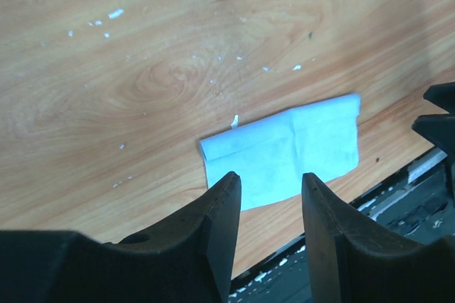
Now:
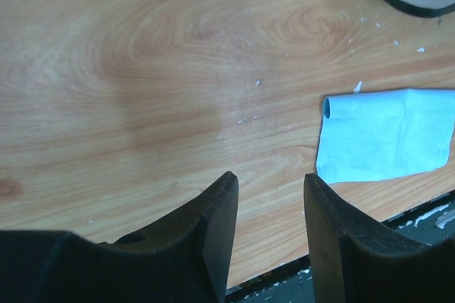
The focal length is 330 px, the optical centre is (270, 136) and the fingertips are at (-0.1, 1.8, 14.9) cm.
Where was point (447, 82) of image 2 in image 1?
[338, 89]
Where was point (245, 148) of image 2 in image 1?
[129, 207]
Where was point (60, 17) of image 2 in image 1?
out of view
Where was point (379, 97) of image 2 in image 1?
[258, 126]
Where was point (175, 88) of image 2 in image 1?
[34, 175]
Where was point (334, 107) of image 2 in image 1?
[210, 149]
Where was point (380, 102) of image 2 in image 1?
[261, 129]
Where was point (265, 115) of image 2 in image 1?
[140, 173]
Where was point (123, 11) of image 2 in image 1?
out of view
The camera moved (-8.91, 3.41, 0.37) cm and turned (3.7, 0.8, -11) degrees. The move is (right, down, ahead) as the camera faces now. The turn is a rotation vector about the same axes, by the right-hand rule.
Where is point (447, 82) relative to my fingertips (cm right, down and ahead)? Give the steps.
In image 1: (338, 89)
Lens distortion: small
Without the rotation = (338, 89) rotated by (-3.7, -0.8, 11) degrees = (338, 124)
Parallax in x = 338 - 447 = -109 px
Pixels from centre = 338 - 270 = 68 px
Depth = (focal length * move right - pixels from centre * move ahead) / parallax = (330 * (-8.91) - 68 * 0.37) / (-109) = (-2940.3 - 25.16) / (-109) = -2965.46 / (-109) = 27.2 cm
Right of the camera ~ 14.8 cm
Down from the camera ~ -4.5 cm
Offset = (right, down, depth) - fingertips = (14.8, -4.5, 27.2) - (-0.1, 1.8, 14.9) = (14.9, -6.3, 12.3) cm
Is that point where the fingertips would close? no
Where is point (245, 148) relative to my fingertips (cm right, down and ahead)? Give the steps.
In image 1: (129, 207)
Lens distortion: small
Without the rotation = (129, 207) rotated by (-3.7, -0.8, 11) degrees = (108, 201)
Parallax in x = 108 - 245 = -137 px
Pixels from centre = 108 - 270 = -162 px
Depth = (focal length * move right - pixels from centre * move ahead) / parallax = (330 * (-8.91) - (-162) * 0.37) / (-137) = (-2940.3 - (-59.94)) / (-137) = -2880.36 / (-137) = 21.0 cm
Right of the camera = (x - centre x) * depth / focal length = (245 - 270) * 21.0 / 330 = -1.6 cm
Down from the camera = (y - centre y) * depth / focal length = (148 - 136) * 21.0 / 330 = 0.8 cm
Offset = (right, down, depth) - fingertips = (-1.6, 0.8, 21.0) - (-0.1, 1.8, 14.9) = (-1.5, -1.0, 6.1) cm
Is that point where the fingertips would close? no
